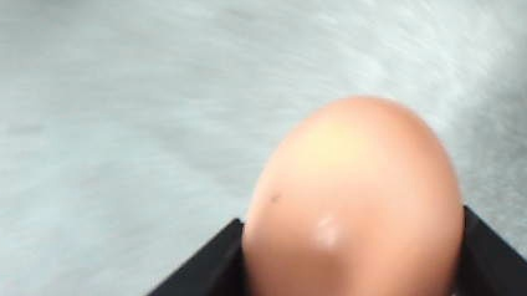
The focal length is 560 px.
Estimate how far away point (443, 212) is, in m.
0.10
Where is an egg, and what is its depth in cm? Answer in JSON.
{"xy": [353, 235], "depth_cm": 9.6}
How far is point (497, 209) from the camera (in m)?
0.23
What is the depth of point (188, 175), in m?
0.26
